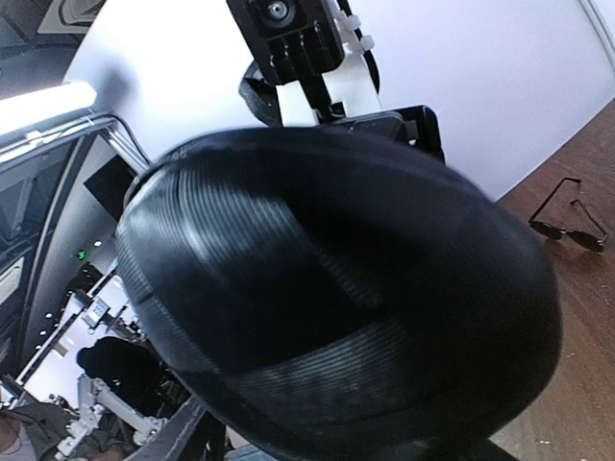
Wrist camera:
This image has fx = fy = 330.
the depth at point [166, 78]?
A: 279.0 centimeters
B: 59.4 centimeters
C: 128.7 centimeters
B
the depth at point [119, 182]?
A: 74.7 centimeters
B: 161.5 centimeters
A
the depth at point [432, 72]?
A: 178.8 centimeters
B: 30.8 centimeters
C: 55.4 centimeters
D: 99.5 centimeters
C
the depth at point [254, 31]?
A: 19.7 centimeters
B: 11.6 centimeters
B
the depth at point [418, 36]?
A: 87.8 centimeters
B: 31.5 centimeters
C: 18.9 centimeters
D: 52.6 centimeters
D
